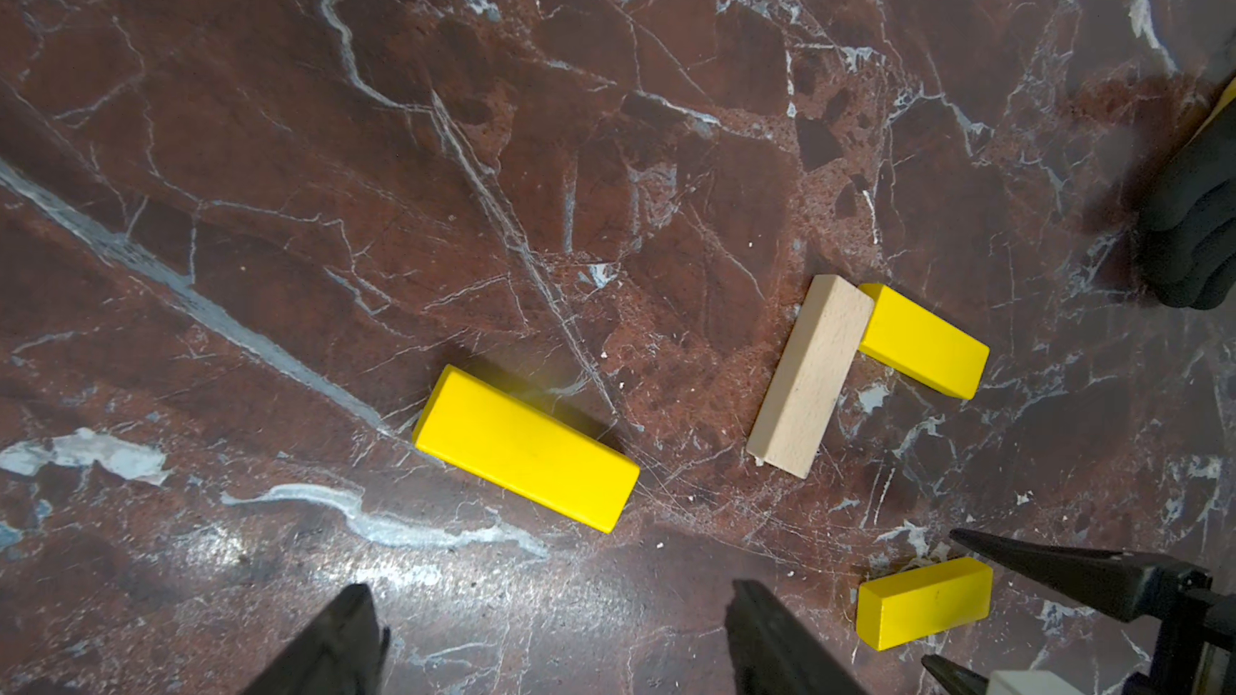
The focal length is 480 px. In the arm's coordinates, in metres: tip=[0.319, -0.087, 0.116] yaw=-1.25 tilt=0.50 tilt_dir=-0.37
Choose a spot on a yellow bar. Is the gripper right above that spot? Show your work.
Yellow bar: at (482, 431)
Where the gripper would land: (474, 458)
Offset right in the image ≈ 0.003 m
Offset up in the image ≈ 0.009 m
Image right, in the arm's axes = (cos(yaw), sin(yaw)) = (cos(-1.25), sin(-1.25)) = (0.315, -0.949)
Image up, in the arm's axes = (-sin(yaw), cos(yaw)) = (0.949, 0.315)
Move = offset right * image right + offset up * image up = 0.003 * (0.315, -0.949) + 0.009 * (0.949, 0.315) = (0.009, 0.000) m
Target = tip + move = (0.319, -0.087) + (0.009, 0.000) = (0.328, -0.087) m
Length of the move = sqrt(0.009^2 + 0.000^2) = 0.009 m
Lined up (within 0.02 m)? 0.009 < 0.02, so yes
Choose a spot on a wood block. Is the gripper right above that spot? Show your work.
Wood block: at (835, 312)
Where the gripper would land: (474, 458)
Offset right in the image ≈ 0.172 m
Offset up in the image ≈ 0.047 m
Image right, in the arm's axes = (cos(yaw), sin(yaw)) = (cos(-1.25), sin(-1.25)) = (0.315, -0.949)
Image up, in the arm's axes = (-sin(yaw), cos(yaw)) = (0.949, 0.315)
Move = offset right * image right + offset up * image up = 0.172 * (0.315, -0.949) + 0.047 * (0.949, 0.315) = (0.099, -0.148) m
Target = tip + move = (0.319, -0.087) + (0.099, -0.148) = (0.418, -0.235) m
Length of the move = sqrt(0.099^2 + (-0.148)^2) = 0.178 m
Lined up (within 0.02 m)? 0.178 >= 0.02, so no
